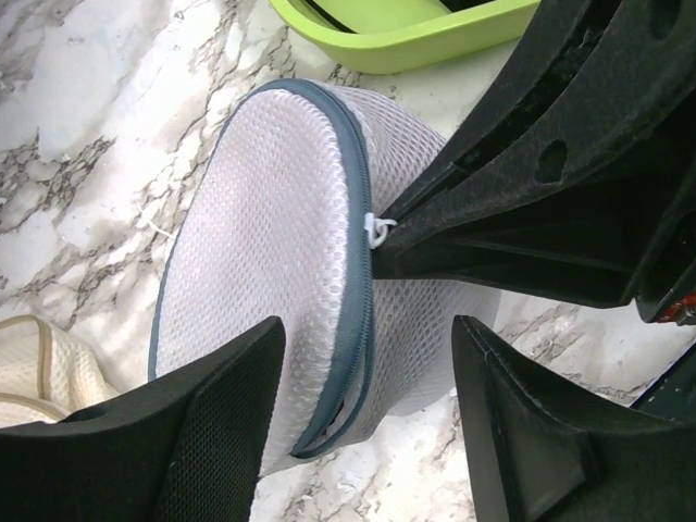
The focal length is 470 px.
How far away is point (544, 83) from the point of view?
96 millimetres

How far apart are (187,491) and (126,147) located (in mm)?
324

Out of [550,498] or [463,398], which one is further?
[463,398]

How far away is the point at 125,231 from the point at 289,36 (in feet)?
0.593

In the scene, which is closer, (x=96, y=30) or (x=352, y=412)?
(x=352, y=412)

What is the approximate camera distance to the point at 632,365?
0.956 feet

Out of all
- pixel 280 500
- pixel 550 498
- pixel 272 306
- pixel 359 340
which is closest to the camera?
pixel 550 498

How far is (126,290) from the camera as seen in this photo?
1.110 feet

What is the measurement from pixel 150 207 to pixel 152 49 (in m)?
0.117

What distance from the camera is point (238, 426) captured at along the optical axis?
105 millimetres

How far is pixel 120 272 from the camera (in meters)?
0.341

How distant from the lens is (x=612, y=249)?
4.49 inches

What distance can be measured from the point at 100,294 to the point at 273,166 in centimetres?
22.5

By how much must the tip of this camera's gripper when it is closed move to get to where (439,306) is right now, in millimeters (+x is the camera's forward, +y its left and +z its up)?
(20, -27, 4)

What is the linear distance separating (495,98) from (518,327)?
0.224m

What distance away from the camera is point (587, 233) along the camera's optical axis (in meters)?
0.117

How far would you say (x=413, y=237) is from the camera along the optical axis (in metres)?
0.130

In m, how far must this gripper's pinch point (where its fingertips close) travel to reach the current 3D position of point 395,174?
0.054

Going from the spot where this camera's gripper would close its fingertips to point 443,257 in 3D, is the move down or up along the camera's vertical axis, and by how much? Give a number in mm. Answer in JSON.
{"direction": "up", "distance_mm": 22}

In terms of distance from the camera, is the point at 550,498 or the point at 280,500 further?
the point at 280,500

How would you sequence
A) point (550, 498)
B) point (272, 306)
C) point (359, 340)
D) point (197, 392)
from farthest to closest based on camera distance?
1. point (272, 306)
2. point (359, 340)
3. point (197, 392)
4. point (550, 498)

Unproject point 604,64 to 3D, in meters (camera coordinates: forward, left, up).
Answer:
(0.074, -0.042, 0.032)

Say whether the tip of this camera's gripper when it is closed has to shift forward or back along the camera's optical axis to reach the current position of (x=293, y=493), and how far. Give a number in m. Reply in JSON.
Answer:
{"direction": "forward", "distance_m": 0.160}

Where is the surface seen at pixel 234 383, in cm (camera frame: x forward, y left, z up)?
(10.2, 2.4, -2.6)

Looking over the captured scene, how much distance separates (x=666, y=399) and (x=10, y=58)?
0.520 meters

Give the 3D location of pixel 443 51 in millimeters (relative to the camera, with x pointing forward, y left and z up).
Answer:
(288, -59, 129)

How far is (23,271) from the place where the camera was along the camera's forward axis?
349mm
